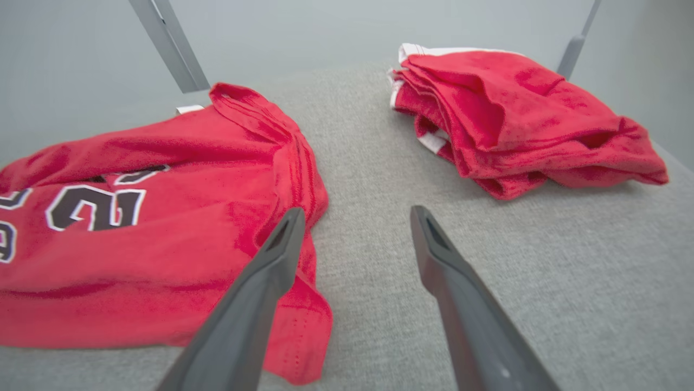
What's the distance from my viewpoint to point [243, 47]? About 60.2 cm
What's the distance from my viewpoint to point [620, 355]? About 12.1 cm
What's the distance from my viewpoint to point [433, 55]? About 23.4 cm
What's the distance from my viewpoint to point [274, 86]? About 33.8 cm
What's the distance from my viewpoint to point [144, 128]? About 23.0 cm
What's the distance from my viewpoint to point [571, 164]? About 15.3 cm
